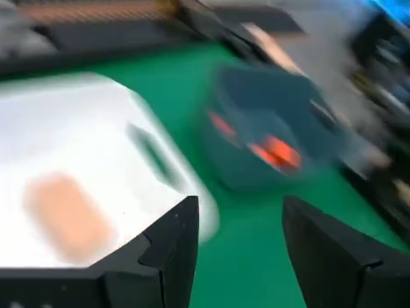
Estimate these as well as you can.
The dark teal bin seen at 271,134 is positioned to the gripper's right.
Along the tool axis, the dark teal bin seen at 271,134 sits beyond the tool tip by 0.299 m.
